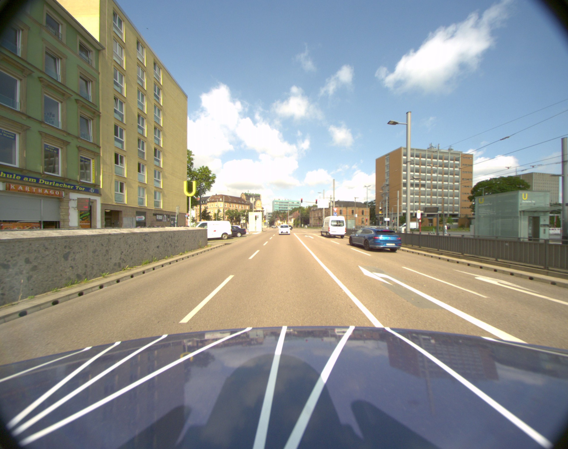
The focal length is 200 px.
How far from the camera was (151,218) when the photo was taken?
80.0 feet

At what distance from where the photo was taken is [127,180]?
67.8 ft

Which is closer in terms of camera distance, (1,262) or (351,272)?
(1,262)

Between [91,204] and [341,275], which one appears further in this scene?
[91,204]

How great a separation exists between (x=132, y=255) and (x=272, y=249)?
792 centimetres

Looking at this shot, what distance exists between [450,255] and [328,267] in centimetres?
672

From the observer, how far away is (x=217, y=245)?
48.4 feet

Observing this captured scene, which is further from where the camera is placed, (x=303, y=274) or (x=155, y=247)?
(x=155, y=247)

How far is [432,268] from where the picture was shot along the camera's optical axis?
8278 millimetres

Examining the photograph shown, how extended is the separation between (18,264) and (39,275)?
452mm

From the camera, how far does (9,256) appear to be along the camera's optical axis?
3.81 meters

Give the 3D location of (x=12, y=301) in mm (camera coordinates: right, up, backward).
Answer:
(-5268, -1450, -3856)

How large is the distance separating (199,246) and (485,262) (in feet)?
45.4

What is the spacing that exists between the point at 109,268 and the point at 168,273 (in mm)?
1642

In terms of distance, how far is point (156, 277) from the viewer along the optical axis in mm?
6637

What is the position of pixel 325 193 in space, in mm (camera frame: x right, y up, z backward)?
(8400, 6804, -41194)

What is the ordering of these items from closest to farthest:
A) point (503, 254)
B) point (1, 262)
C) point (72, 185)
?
1. point (1, 262)
2. point (503, 254)
3. point (72, 185)

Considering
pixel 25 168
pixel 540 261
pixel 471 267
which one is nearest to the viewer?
pixel 540 261

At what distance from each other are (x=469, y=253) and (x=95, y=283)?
13.6m

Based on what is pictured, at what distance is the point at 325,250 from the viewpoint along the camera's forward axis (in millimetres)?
12701

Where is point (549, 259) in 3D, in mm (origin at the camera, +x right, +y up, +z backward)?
(7990, -993, -6040)

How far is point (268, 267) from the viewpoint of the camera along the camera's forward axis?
779 centimetres

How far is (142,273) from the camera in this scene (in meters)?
6.82
